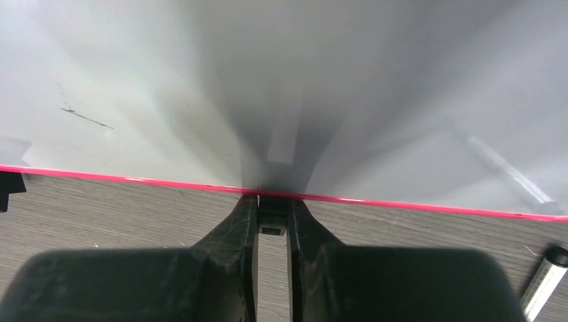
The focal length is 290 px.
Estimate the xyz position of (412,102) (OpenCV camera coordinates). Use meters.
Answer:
(0.047, -0.022, 0.102)

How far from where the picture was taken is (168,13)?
0.091m

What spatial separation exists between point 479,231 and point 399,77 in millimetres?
124

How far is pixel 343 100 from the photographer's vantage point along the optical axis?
0.103 m

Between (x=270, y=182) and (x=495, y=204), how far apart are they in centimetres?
10.0

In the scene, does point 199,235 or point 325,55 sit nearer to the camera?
point 325,55

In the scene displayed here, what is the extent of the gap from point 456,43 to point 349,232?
11.3 centimetres

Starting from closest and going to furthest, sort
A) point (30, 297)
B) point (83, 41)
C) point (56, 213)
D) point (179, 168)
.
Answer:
point (30, 297) < point (83, 41) < point (179, 168) < point (56, 213)

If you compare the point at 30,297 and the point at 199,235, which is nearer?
the point at 30,297

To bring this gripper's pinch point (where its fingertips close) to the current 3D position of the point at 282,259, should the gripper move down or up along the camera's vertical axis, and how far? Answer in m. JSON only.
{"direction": "down", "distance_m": 0.042}

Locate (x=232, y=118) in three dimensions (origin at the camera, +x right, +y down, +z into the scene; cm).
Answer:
(-1.8, -1.7, 10.8)

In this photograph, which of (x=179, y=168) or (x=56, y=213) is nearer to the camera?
(x=179, y=168)

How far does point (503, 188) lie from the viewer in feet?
0.397

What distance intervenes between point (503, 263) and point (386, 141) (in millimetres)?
137

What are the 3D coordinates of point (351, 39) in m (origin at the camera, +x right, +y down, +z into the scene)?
(0.023, -0.040, 0.093)

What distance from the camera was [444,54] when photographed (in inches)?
3.68

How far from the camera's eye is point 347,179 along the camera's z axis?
0.121 meters

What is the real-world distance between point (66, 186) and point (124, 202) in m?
0.033

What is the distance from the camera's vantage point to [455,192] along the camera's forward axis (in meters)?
0.123

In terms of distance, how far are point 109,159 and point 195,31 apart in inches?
2.60

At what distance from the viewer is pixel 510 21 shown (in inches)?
3.49

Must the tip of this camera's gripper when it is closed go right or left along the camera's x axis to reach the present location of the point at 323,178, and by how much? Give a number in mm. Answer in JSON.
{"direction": "right", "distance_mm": 21}

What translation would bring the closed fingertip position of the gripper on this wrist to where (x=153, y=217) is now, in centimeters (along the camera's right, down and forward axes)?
(-7.2, 1.3, 2.2)

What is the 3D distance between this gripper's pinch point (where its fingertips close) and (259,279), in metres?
0.071

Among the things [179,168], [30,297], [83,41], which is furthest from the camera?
[179,168]

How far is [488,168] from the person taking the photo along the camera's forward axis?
0.116 m

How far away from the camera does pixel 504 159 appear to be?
0.113m
